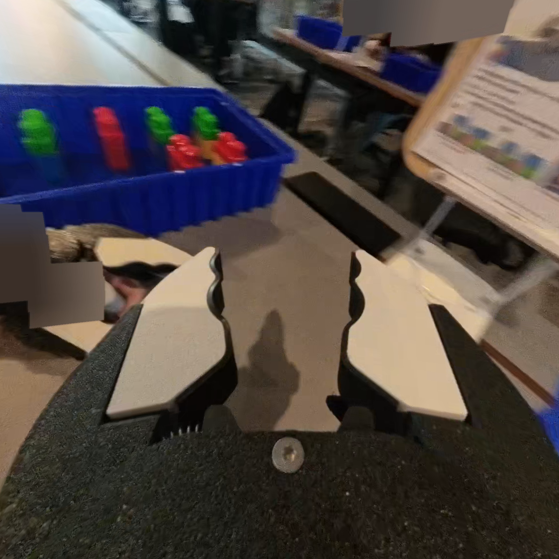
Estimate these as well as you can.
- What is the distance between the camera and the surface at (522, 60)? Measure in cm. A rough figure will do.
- Approx. 27 centimetres
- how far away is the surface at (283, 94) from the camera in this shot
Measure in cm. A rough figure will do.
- Approx. 218 centimetres
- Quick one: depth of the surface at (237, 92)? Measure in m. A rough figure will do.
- Approx. 2.97 metres
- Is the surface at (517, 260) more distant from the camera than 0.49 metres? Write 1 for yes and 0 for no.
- 1
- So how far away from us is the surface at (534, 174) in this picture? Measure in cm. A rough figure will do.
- Approx. 29 centimetres
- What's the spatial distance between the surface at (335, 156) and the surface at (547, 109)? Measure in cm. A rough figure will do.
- Approx. 203 centimetres
